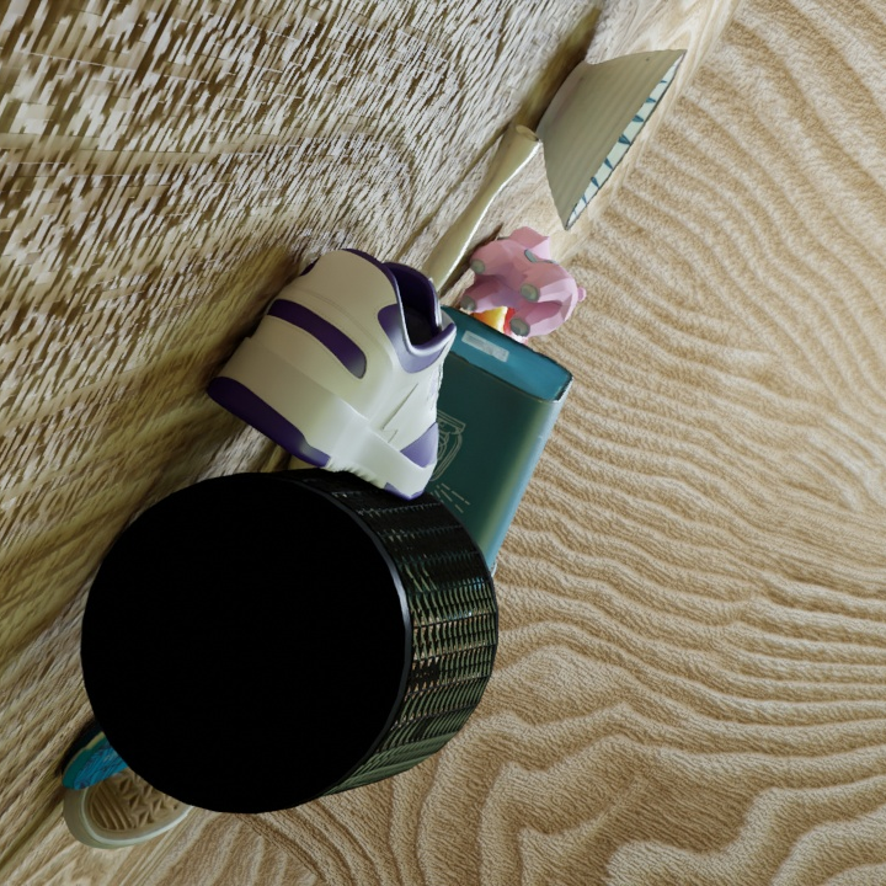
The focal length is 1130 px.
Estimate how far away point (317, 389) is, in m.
0.576
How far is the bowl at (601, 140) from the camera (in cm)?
96.2
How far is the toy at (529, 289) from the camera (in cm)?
112.5
